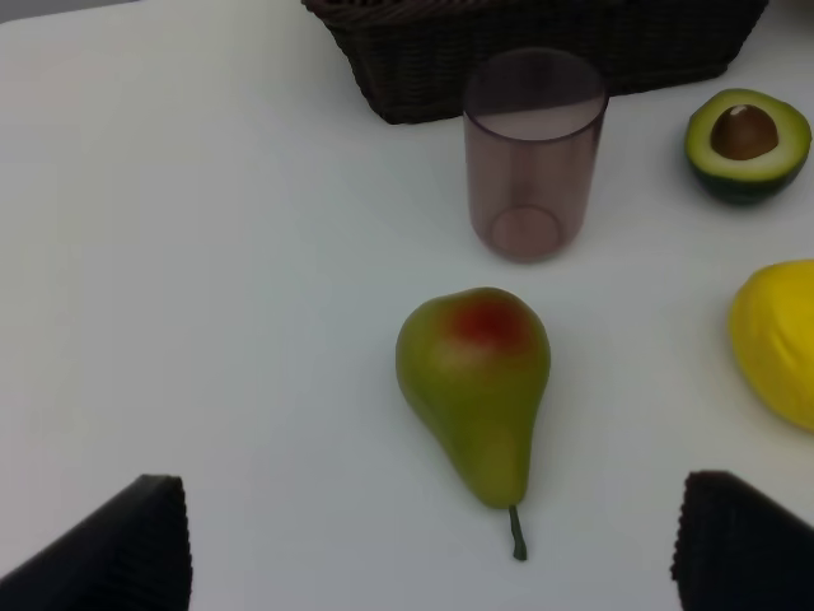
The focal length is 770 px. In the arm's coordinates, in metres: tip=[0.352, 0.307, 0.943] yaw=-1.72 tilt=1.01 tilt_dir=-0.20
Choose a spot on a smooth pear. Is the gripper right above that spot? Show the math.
Smooth pear: at (475, 388)
Going straight down, the gripper lands: below the image
Offset right in the image ≈ 0.036 m
Offset up in the image ≈ 0.115 m
Image right, in the arm's axes = (cos(yaw), sin(yaw)) = (cos(-1.72), sin(-1.72)) = (-0.149, -0.989)
Image up, in the arm's axes = (-sin(yaw), cos(yaw)) = (0.989, -0.149)
Move = offset right × image right + offset up × image up = 0.036 × (-0.149, -0.989) + 0.115 × (0.989, -0.149) = (0.108, -0.053) m
Target = tip + move = (0.352, 0.307) + (0.108, -0.053) = (0.460, 0.254) m
Distance to move = √(0.108² + (-0.053)²) = 0.120 m
Lined up (within 0.02 m)? 0.120 ≥ 0.02, so no
